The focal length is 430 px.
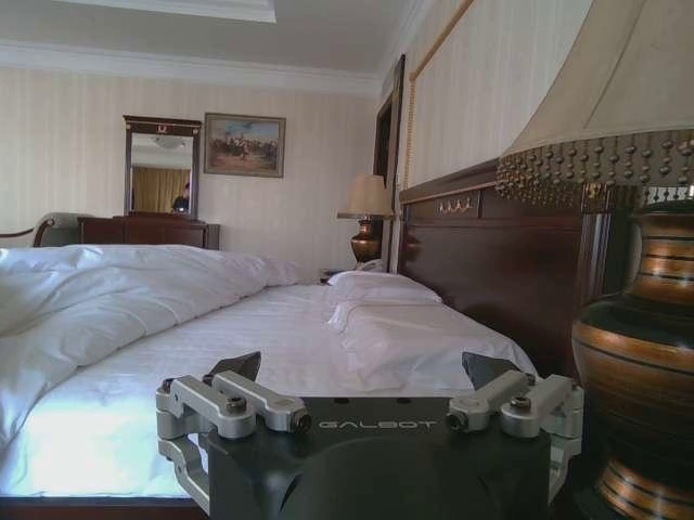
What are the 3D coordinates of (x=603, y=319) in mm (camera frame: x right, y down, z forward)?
(304, 64, 489)

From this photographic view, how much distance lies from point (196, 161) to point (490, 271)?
11.786 ft

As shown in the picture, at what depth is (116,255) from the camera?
125.0 centimetres

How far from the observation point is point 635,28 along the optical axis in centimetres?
38.7

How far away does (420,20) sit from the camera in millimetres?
2803

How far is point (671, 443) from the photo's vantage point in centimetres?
44.1

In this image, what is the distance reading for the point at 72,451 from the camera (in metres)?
0.83

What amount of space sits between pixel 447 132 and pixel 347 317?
1.15m

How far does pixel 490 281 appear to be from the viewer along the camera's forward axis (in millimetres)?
1411

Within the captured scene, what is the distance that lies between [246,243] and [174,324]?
304.9cm

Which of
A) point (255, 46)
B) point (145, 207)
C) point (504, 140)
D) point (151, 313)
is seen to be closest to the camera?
point (151, 313)

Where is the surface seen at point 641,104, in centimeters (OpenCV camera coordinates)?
(25.3, -13.5, 35.5)

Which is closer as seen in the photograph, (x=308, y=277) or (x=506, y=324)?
(x=506, y=324)

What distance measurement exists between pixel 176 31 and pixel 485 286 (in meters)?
3.53

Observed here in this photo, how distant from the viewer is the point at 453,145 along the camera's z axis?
1.97 m

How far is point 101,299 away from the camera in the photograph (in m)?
1.15

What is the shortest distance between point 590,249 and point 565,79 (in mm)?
534

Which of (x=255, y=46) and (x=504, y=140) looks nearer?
(x=504, y=140)

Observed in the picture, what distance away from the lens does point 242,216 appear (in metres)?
4.37

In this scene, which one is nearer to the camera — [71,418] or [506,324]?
[71,418]

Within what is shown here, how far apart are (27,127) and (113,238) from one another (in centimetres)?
153.7

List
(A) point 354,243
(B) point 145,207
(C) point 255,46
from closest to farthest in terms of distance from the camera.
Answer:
(A) point 354,243
(C) point 255,46
(B) point 145,207

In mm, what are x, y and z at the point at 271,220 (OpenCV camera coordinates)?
(-721, -447, 4398)
